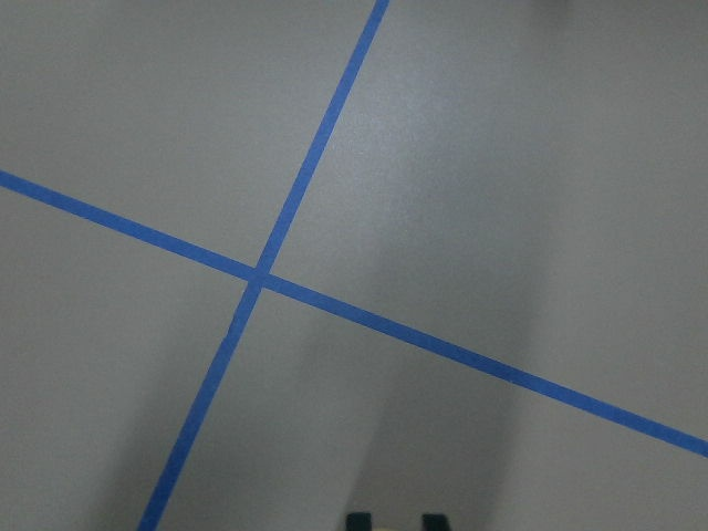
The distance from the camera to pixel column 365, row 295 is 13.6 inches.
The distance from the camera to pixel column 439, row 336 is 13.5 inches.
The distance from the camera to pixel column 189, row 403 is 12.4 inches.
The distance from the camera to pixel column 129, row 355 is 12.6 inches.
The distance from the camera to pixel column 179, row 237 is 13.6 inches.
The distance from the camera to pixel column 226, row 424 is 12.4 inches.
